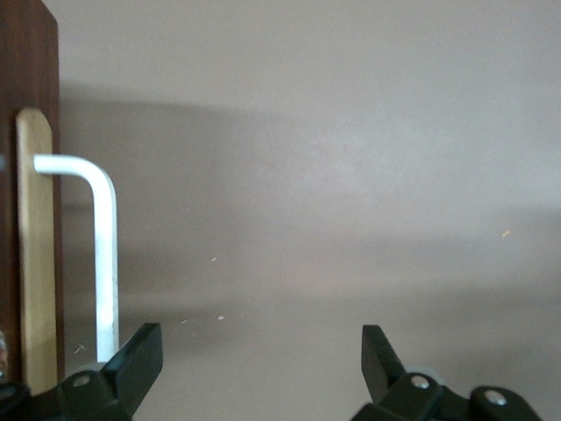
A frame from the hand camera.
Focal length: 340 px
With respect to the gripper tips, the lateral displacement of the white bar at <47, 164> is 93 mm to the left.
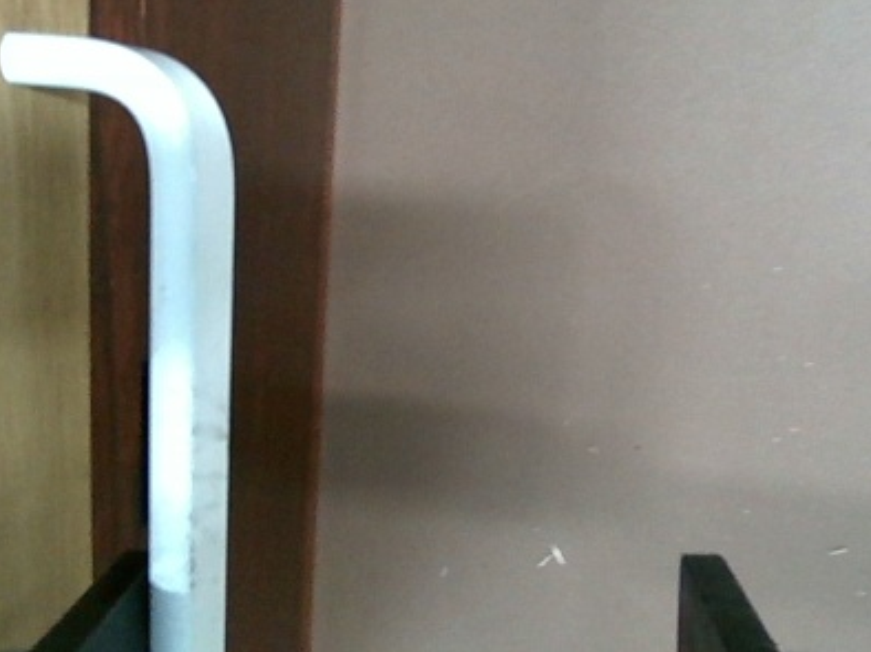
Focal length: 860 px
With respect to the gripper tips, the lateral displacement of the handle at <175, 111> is 35 mm to the left.
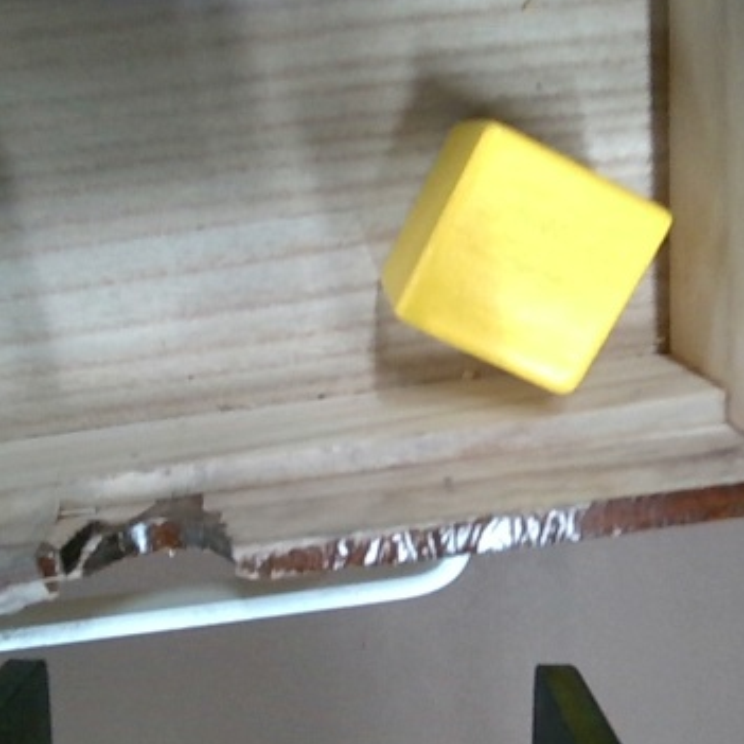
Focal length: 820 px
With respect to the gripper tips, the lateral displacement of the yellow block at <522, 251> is 51 mm to the right.
